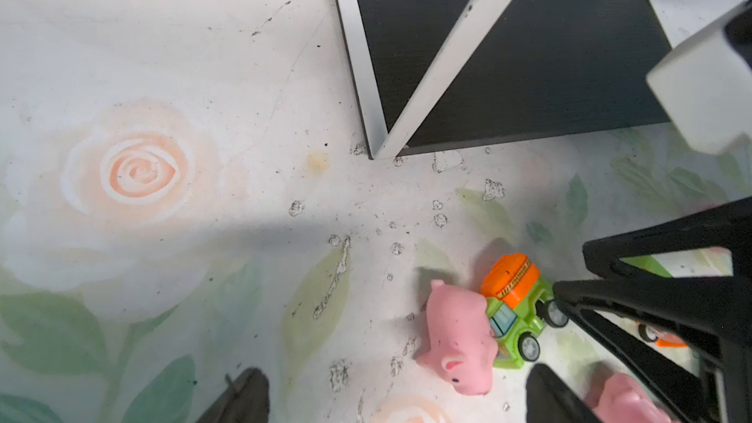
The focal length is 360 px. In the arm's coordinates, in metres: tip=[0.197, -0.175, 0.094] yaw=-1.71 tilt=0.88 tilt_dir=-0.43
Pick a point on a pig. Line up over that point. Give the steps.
Pig: pixel (463, 346)
Where the gripper would land: (336, 346)
Error right in the image ≈ 0.051 m
Error up in the image ≈ 0.000 m
Image right, in the arm's axes = (cos(yaw), sin(yaw)) = (cos(-1.71), sin(-1.71)) = (-0.139, -0.990)
Image up, in the arm's axes = (-sin(yaw), cos(yaw)) = (0.990, -0.139)
Move = error right * image right + error up * image up = 0.051 * (-0.139, -0.990) + 0.000 * (0.990, -0.139) = (-0.007, -0.050) m
New position = tip + move = (0.197, -0.175) + (-0.007, -0.050) = (0.190, -0.225) m
Length of the move = sqrt((-0.007)^2 + (-0.050)^2) = 0.050 m
Lined up to begin with (within 0.02 m)? 0.050 >= 0.02, so no
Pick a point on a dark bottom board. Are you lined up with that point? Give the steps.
Dark bottom board: pixel (553, 76)
Where the gripper would land: (336, 346)
Error right in the image ≈ 0.141 m
Error up in the image ≈ 0.157 m
Image right, in the arm's axes = (cos(yaw), sin(yaw)) = (cos(-1.71), sin(-1.71)) = (-0.139, -0.990)
Image up, in the arm's axes = (-sin(yaw), cos(yaw)) = (0.990, -0.139)
Move = error right * image right + error up * image up = 0.141 * (-0.139, -0.990) + 0.157 * (0.990, -0.139) = (0.136, -0.161) m
New position = tip + move = (0.197, -0.175) + (0.136, -0.161) = (0.333, -0.336) m
Length of the move = sqrt(0.136^2 + (-0.161)^2) = 0.211 m
Lined up (within 0.02 m)? 0.211 >= 0.02, so no
